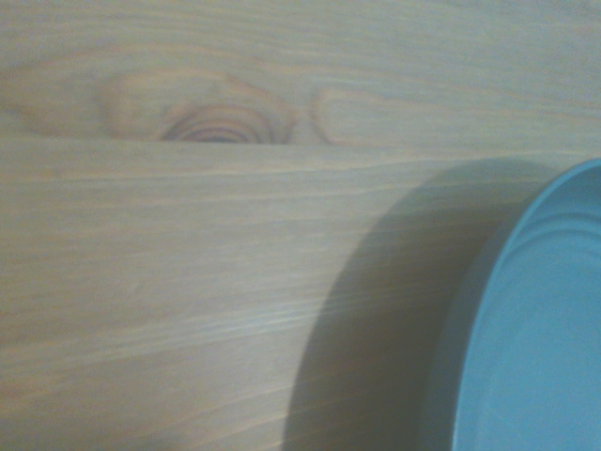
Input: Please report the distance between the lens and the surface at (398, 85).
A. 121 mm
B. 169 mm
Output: B
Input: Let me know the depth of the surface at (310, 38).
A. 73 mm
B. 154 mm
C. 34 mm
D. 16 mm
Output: B
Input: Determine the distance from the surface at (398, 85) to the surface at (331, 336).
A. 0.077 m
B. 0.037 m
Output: A
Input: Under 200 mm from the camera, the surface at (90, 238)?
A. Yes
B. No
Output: A
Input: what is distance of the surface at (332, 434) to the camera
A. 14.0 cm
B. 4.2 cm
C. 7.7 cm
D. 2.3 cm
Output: A
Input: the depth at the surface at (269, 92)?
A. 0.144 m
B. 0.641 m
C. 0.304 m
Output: A
